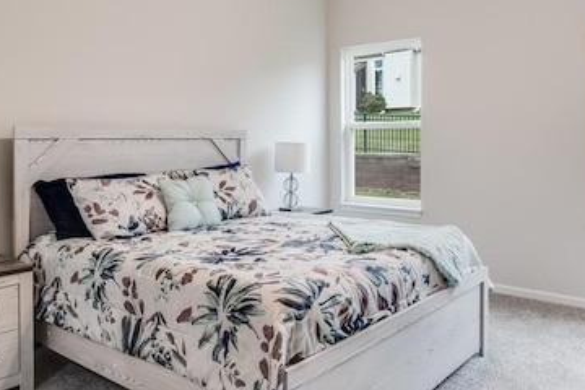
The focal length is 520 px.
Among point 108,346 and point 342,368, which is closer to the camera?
point 342,368

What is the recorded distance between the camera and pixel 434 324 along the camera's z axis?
8.02 ft

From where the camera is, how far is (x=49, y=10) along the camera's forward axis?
3.27 meters

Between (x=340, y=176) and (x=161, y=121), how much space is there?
6.14ft

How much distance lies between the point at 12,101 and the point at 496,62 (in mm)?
3238

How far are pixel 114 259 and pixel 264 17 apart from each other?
2.63m

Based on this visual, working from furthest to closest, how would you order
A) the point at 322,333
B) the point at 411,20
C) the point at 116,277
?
the point at 411,20 → the point at 116,277 → the point at 322,333

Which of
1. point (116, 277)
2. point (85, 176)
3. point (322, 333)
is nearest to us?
point (322, 333)

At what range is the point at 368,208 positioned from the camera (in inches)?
192

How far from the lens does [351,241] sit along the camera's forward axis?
2.58 meters

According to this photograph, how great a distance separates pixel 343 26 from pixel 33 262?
3.23 metres

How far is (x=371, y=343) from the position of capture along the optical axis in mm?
2056

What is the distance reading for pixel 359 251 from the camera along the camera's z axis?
8.05 feet

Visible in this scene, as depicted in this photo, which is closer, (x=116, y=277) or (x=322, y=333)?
(x=322, y=333)

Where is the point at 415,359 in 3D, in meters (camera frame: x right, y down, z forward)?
(0.55, 0.73, 2.33)

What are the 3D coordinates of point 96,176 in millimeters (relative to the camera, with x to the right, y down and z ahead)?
(-1186, -125, 3451)

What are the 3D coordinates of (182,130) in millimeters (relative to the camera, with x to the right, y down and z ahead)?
(-765, -468, 3890)

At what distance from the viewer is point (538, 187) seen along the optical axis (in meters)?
3.68

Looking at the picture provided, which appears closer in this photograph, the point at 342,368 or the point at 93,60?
the point at 342,368

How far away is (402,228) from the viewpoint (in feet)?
9.67

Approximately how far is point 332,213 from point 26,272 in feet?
8.07

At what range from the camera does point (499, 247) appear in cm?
393

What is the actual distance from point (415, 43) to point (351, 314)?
3114 mm
